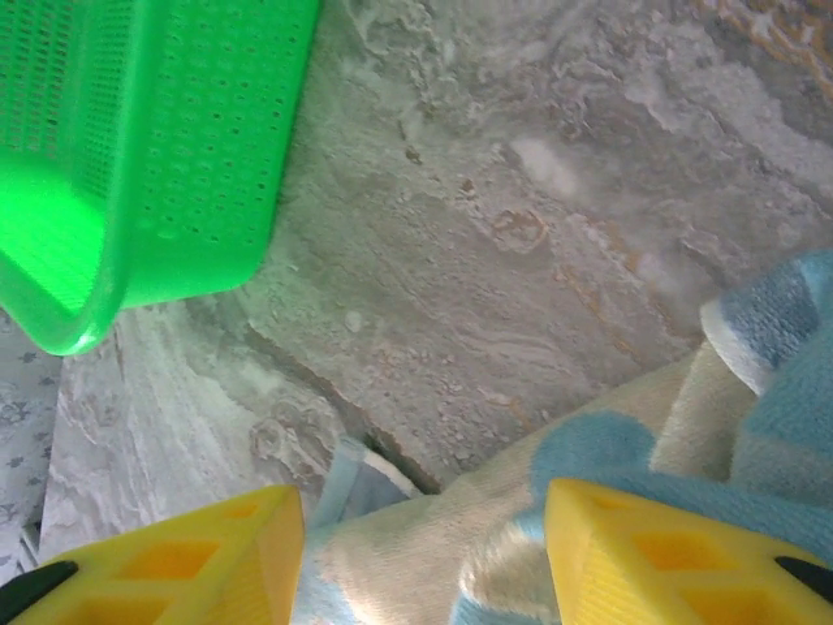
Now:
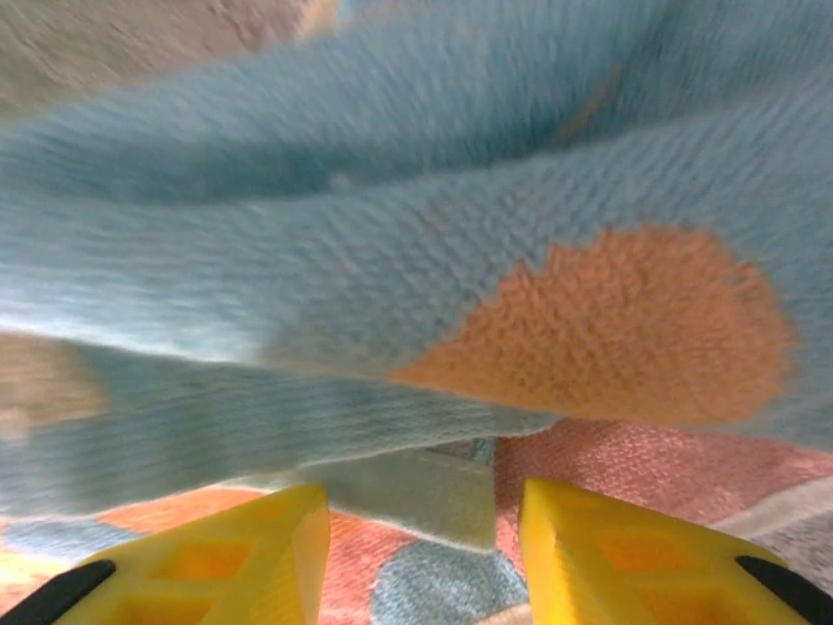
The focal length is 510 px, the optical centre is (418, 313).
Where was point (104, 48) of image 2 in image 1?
[469, 299]
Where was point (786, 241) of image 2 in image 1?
out of view
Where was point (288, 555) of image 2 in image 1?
on the gripper
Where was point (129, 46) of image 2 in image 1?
[489, 299]
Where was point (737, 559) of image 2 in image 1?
on the gripper
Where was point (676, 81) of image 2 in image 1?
out of view
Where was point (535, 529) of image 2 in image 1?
on the gripper
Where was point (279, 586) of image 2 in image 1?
on the gripper
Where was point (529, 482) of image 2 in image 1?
on the gripper
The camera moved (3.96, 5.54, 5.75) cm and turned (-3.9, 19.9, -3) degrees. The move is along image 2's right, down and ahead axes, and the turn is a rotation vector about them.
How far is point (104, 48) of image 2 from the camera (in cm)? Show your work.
Match in image 1: (469, 299)
Lens distortion: small
With the camera's turn undone = (469, 299) rotated by (3.9, -19.9, 3) degrees = (291, 261)
Parallax in y = 261 - 48 = 213 px
Pixels from centre = 261 - 313 = -52 px
Depth = (focal length * move down - pixels from centre * move ahead) / parallax = (510 * 5.54 - (-52) * 5.75) / 213 = (2825.4 - (-299)) / 213 = 3124.4 / 213 = 14.7 cm
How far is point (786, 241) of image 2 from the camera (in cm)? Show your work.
Match in image 1: out of view, so can't triangulate
Depth by eye ~ 8.2 cm
